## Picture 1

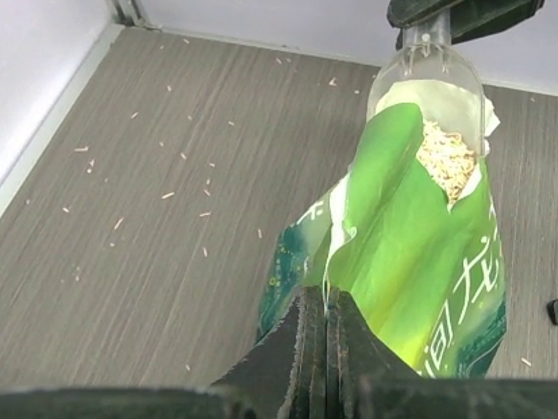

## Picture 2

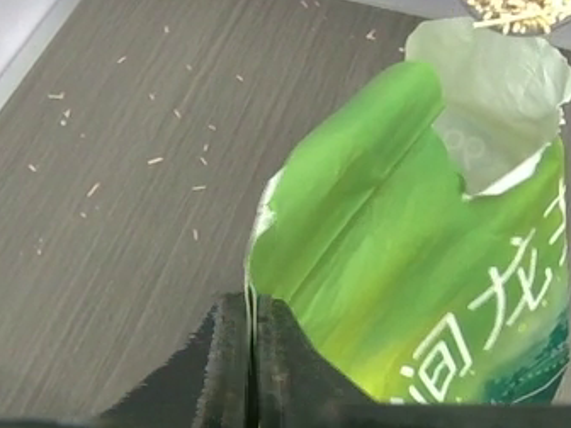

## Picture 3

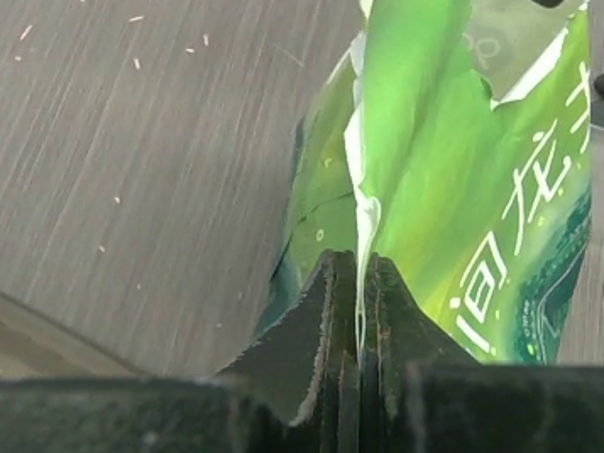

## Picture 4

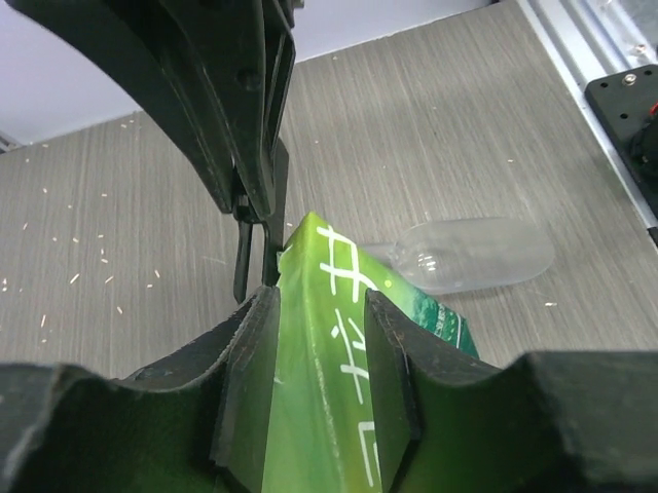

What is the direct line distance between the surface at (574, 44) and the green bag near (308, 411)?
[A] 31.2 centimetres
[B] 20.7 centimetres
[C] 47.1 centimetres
[C] 47.1 centimetres
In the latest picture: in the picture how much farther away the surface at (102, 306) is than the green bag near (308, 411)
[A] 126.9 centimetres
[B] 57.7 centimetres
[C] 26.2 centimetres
[C] 26.2 centimetres
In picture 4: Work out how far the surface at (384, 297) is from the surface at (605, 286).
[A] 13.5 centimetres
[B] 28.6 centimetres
[B] 28.6 centimetres
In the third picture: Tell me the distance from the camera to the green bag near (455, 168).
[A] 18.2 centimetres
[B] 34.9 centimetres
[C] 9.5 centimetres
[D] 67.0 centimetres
[A] 18.2 centimetres
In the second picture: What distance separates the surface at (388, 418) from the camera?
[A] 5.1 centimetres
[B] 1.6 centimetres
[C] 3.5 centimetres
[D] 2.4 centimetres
[C] 3.5 centimetres
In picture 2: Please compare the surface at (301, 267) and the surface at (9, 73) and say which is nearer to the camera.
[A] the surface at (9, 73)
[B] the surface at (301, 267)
[B] the surface at (301, 267)
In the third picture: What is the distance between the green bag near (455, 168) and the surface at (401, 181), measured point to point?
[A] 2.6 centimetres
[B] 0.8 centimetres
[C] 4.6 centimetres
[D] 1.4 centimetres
[A] 2.6 centimetres
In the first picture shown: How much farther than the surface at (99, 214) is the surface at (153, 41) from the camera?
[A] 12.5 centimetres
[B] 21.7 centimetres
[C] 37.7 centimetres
[A] 12.5 centimetres
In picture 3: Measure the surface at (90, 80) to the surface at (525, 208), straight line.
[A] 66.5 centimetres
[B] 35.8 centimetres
[B] 35.8 centimetres
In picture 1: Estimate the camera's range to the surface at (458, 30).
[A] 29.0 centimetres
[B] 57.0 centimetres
[A] 29.0 centimetres
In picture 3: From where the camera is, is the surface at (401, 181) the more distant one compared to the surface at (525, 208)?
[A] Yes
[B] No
[B] No
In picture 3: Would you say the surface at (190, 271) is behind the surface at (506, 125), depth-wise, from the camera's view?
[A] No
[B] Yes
[B] Yes
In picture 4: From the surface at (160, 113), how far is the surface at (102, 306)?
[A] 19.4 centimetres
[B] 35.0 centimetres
[B] 35.0 centimetres
